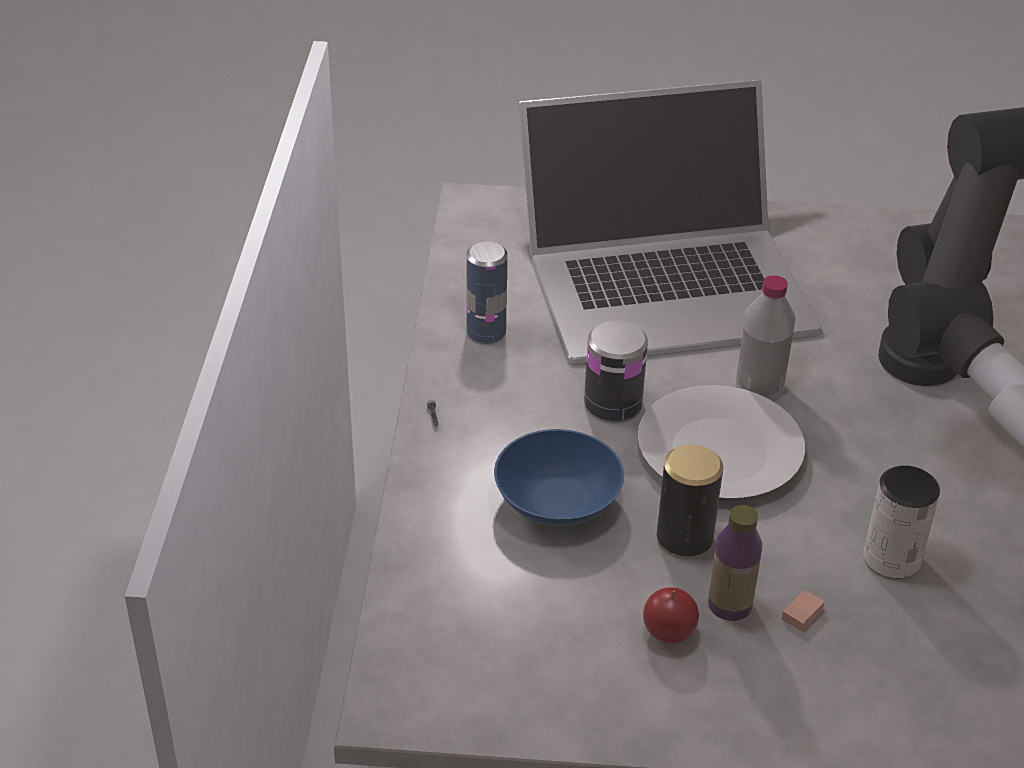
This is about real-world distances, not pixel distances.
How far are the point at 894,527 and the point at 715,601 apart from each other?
0.703ft

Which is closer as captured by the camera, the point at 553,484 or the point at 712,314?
the point at 553,484

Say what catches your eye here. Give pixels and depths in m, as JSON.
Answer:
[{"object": "laptop", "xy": [653, 214], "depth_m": 2.316}, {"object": "can", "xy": [689, 500], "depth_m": 1.811}]

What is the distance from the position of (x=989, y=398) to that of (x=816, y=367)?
22.2cm

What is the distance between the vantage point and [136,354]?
323.9cm

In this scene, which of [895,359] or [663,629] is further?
[895,359]

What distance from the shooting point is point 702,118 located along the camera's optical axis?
230.1 cm

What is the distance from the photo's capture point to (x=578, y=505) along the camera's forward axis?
193.0 centimetres

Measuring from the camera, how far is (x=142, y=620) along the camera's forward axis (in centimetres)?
154.3

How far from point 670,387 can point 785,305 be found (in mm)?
193

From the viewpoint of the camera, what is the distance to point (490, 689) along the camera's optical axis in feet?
5.655

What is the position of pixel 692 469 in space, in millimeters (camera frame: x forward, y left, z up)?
(1809, -200, -95)

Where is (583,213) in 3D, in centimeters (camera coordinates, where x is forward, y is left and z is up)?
(229.7, -10.1, 24.0)

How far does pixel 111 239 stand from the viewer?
353.4 centimetres

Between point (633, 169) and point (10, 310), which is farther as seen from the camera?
point (10, 310)

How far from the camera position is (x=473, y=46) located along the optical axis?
4.206m

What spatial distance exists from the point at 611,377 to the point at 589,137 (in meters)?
0.437

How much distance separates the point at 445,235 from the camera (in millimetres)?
2349
